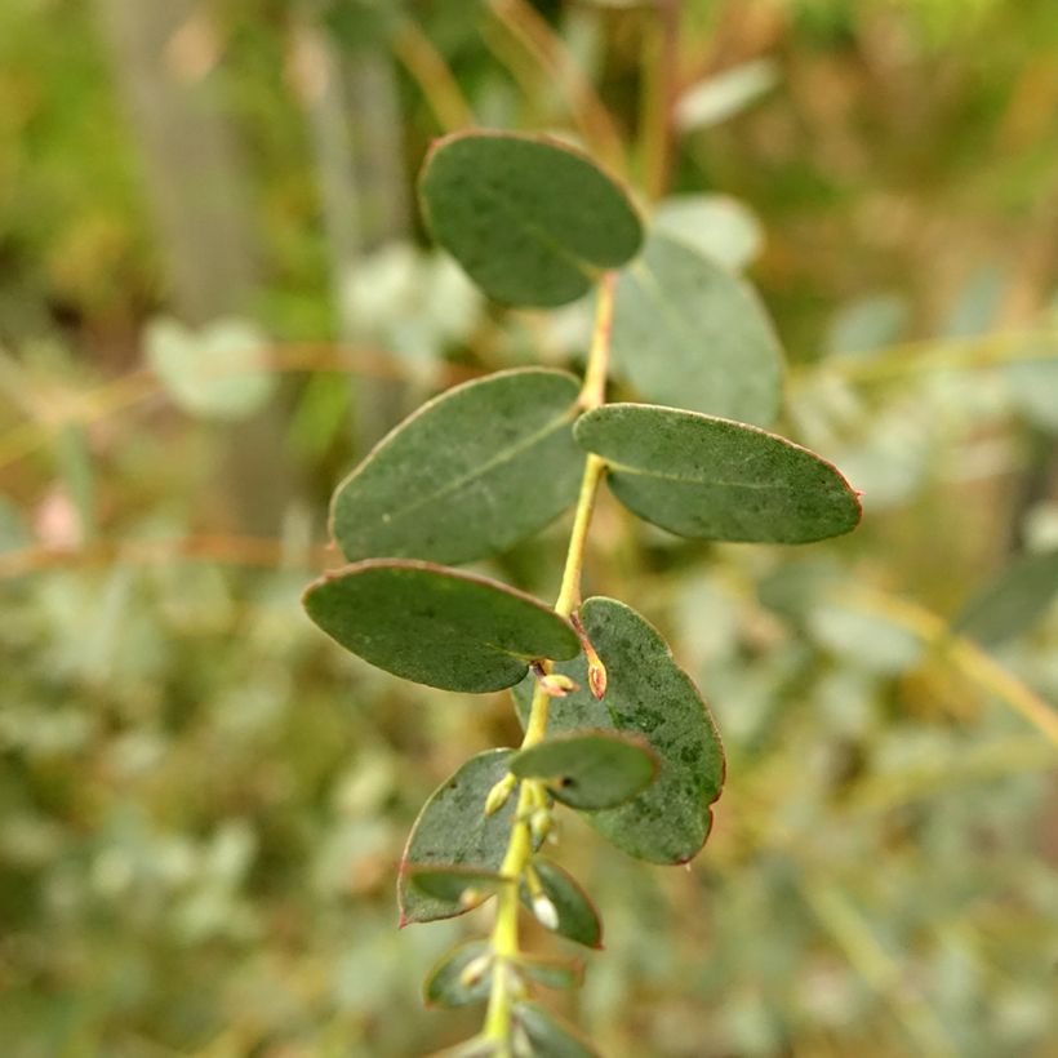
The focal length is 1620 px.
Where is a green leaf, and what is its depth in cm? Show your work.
Position in the image: (716, 476)
Opposite edges: (574, 435), (858, 518)
Apparent size = √((858 - 574)² + (518 - 435)²) = 296 px
Physical size ≈ 3.5 cm
Depth = focal length × physical size / apparent size = 1620 × 3.5 / 296 = 19.2 cm
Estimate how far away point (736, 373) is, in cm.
24.5
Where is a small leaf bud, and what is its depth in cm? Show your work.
Position in the image: (591, 659)
Opposite edges: (574, 610), (601, 697)
Apparent size = √((601 - 574)² + (697 - 610)²) = 91 px
Physical size ≈ 1.1 cm
Depth = focal length × physical size / apparent size = 1620 × 1.1 / 91 = 19.6 cm
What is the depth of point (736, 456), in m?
0.187
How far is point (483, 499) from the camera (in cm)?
21.9
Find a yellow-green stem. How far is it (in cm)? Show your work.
Position in the image: (542, 698)
Opposite edges: (497, 1053), (613, 272)
Apparent size = √((613 - 497)² + (1053 - 272)²) = 790 px
Physical size ≈ 9.4 cm
Depth = focal length × physical size / apparent size = 1620 × 9.4 / 790 = 19.3 cm
